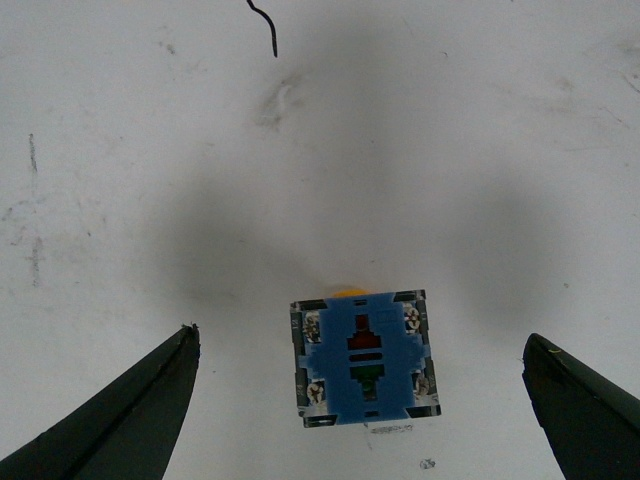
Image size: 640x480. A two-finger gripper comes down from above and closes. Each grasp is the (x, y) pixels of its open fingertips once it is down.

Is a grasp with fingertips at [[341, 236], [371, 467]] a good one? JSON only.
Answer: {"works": true}

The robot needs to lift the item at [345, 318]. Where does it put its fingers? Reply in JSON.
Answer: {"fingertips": [[265, 356], [447, 338]]}

